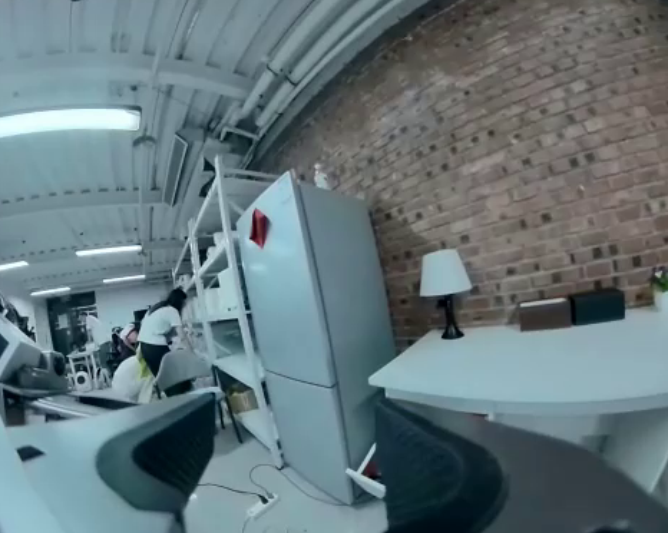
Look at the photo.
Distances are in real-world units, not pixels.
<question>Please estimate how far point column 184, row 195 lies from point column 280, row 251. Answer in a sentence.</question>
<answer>Measured point to point, point column 184, row 195 and point column 280, row 251 are 242.1 cm apart.</answer>
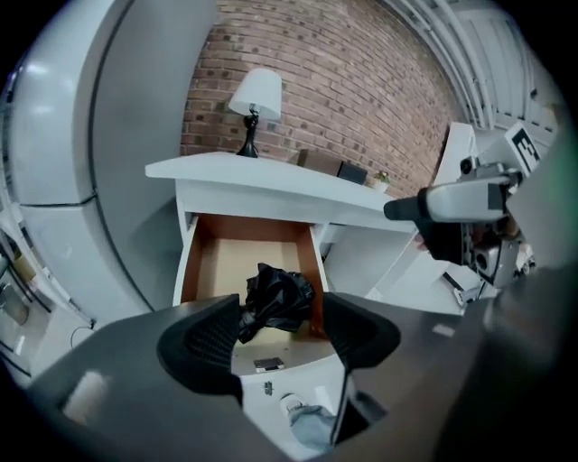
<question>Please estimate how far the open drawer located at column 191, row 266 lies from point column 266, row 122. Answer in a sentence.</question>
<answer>Measured point to point, the open drawer located at column 191, row 266 and point column 266, row 122 are 71.2 cm apart.</answer>
